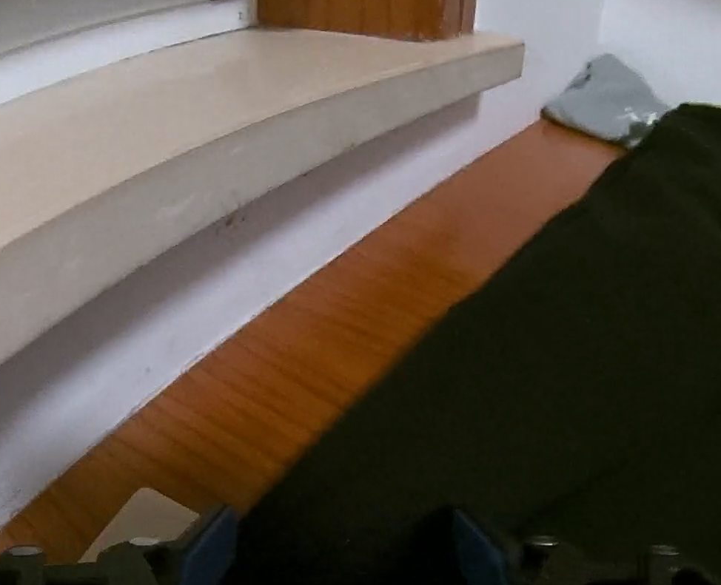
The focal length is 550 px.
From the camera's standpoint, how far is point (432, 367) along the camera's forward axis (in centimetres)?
19.5

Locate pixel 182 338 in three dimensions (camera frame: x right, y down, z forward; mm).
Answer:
(-71, 17, 213)

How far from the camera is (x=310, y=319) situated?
25.2cm

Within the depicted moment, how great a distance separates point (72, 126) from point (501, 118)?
1.269 ft

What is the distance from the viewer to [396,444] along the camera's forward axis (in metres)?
0.164

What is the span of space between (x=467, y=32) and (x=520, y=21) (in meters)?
0.157

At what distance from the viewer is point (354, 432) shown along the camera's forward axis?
0.167m

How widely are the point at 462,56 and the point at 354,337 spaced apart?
0.491 ft

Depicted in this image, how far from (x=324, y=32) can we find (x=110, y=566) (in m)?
0.279

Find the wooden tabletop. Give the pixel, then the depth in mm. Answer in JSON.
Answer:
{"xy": [259, 366], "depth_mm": 225}

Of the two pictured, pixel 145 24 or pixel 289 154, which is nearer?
pixel 289 154

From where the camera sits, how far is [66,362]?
6.42 inches

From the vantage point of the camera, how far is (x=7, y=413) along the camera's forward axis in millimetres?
145

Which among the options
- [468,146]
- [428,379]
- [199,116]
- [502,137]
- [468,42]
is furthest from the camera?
[502,137]

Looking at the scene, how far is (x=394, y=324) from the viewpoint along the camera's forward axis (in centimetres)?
25.4

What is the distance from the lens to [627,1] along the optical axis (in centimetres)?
68.3

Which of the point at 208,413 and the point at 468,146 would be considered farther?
the point at 468,146

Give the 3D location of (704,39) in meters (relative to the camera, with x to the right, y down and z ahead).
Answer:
(0.503, -0.399, 0.646)
